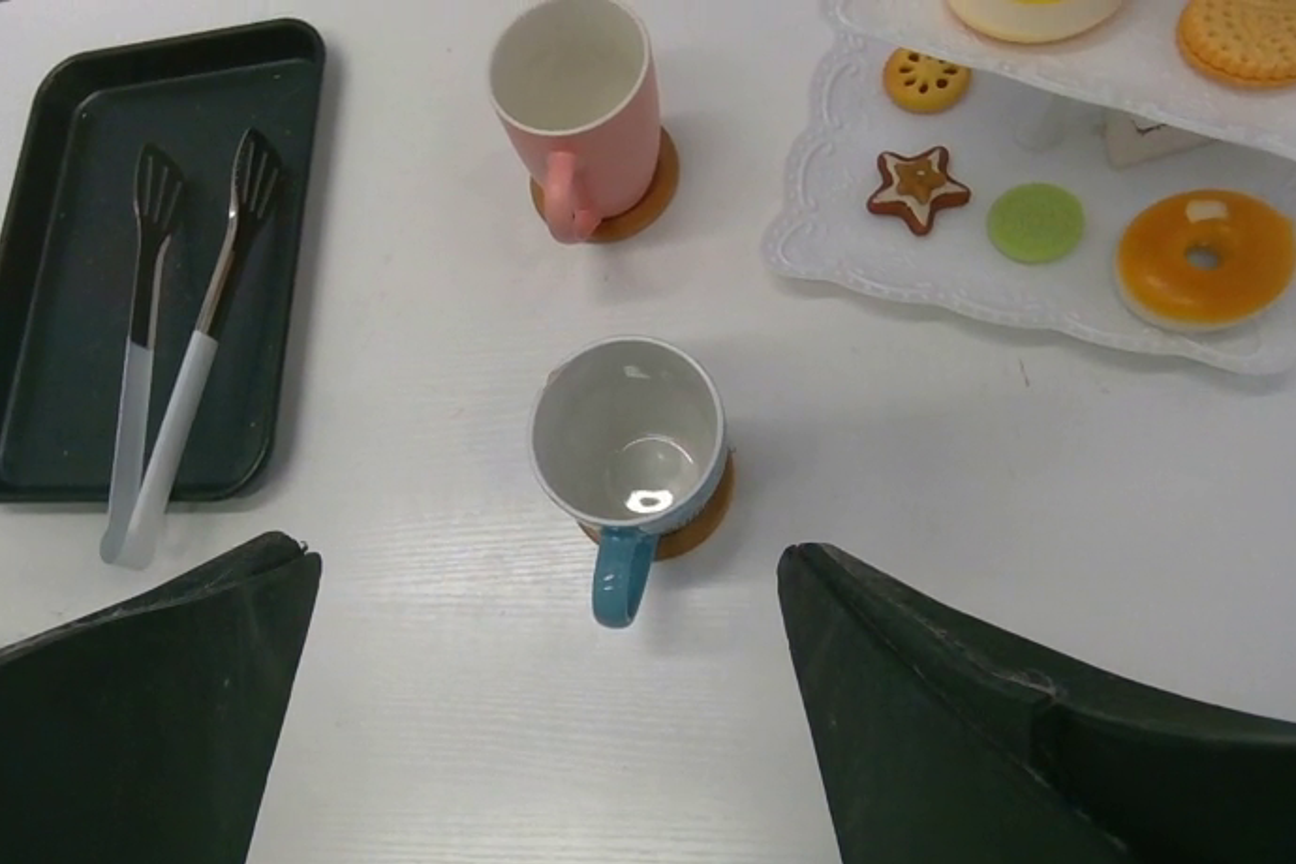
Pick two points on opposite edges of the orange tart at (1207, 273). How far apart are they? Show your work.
True span ≈ 6.5 cm
Edge pixels: (1207, 190), (1207, 327)
Apparent span = 327 - 190 = 137 px
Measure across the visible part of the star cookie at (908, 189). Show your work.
True span ≈ 4.8 cm
Edge pixels: (878, 213), (949, 158)
Apparent span = √((949 - 878)² + (213 - 158)²) = 90 px
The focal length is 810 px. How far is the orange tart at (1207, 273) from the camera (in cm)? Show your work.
Depth = focal length · true span / apparent span = 810 · 6.5 / 137 = 38.4 cm
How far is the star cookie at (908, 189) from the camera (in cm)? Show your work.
Depth = focal length · true span / apparent span = 810 · 4.8 / 90 = 43.2 cm
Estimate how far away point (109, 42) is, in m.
0.62
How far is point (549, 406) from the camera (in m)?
0.35
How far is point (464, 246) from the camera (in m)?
0.50
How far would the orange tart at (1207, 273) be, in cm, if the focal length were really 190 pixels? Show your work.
Depth = focal length · true span / apparent span = 190 · 6.5 / 137 = 9.0 cm
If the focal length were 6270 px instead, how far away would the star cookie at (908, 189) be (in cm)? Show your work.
Depth = focal length · true span / apparent span = 6270 · 4.8 / 90 = 334.4 cm
